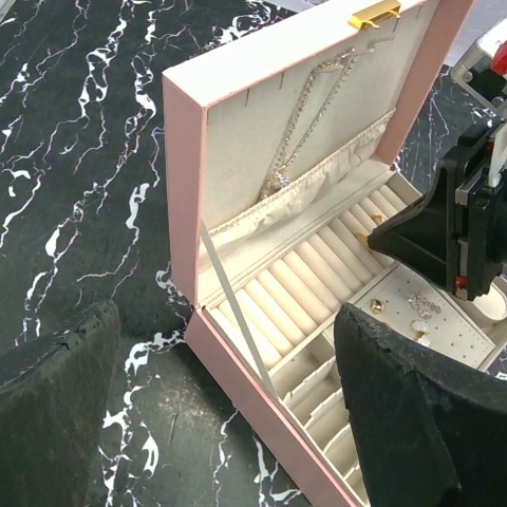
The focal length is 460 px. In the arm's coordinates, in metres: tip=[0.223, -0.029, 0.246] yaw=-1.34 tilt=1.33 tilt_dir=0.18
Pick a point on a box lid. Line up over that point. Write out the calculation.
Box lid: pixel (232, 90)
Where the gripper would land: (166, 409)
Offset right in the image ~ 0.001 m
Offset up in the image ~ 0.093 m
Image right, in the arm's axes = (cos(yaw), sin(yaw)) = (cos(-1.34), sin(-1.34)) = (0.229, -0.973)
Image up, in the arm's axes = (-sin(yaw), cos(yaw)) = (0.973, 0.229)
Move = offset right * image right + offset up * image up = 0.001 * (0.229, -0.973) + 0.093 * (0.973, 0.229) = (0.091, 0.020) m
Target = tip + move = (0.223, -0.029) + (0.091, 0.020) = (0.314, -0.009) m
Distance to move = sqrt(0.091**2 + 0.020**2) = 0.093 m
Lined up already (within 0.02 m)? 0.093 >= 0.02, so no
